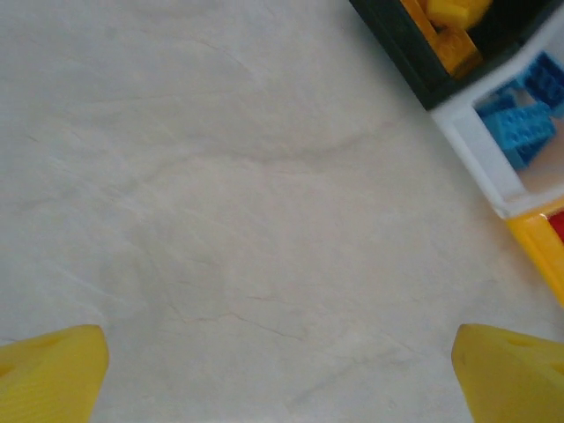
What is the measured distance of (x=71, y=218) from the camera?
0.724ft

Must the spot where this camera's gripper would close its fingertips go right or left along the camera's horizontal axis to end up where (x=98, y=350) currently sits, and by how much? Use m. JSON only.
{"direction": "left", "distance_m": 0.048}

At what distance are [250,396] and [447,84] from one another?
0.940 ft

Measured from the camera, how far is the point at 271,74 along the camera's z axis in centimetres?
27.4

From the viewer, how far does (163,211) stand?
24.0cm

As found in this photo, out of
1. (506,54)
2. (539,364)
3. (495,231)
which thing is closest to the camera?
(539,364)

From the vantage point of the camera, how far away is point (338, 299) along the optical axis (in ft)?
0.92

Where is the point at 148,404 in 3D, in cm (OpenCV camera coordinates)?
(-8.6, 12.8, 22.9)

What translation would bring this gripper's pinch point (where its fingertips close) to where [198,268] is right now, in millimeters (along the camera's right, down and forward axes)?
(-56, 4, 153)

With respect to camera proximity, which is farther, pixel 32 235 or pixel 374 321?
pixel 374 321

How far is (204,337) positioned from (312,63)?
23.1 cm

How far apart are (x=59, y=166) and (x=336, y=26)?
244mm

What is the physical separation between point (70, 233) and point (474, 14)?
14.19 inches

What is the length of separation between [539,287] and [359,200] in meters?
0.24

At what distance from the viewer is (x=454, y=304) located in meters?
0.32

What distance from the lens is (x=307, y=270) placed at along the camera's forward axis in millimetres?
274

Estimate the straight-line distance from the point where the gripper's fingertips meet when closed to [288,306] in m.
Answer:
0.18

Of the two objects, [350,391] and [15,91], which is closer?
[15,91]

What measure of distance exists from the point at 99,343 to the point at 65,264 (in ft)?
0.51

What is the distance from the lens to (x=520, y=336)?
0.08 meters

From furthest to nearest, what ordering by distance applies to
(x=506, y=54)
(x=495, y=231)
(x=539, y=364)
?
1. (x=495, y=231)
2. (x=506, y=54)
3. (x=539, y=364)

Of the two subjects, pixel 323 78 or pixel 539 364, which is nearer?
pixel 539 364

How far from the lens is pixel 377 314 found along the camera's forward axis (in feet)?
0.96

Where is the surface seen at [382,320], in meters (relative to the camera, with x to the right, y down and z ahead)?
(0.090, 0.092, 0.294)

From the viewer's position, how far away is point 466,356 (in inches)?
3.44

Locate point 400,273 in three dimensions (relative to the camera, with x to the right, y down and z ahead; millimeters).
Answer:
(109, 54, 304)

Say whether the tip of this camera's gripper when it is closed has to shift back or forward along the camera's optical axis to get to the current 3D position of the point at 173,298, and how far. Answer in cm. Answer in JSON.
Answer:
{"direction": "forward", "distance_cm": 14.6}
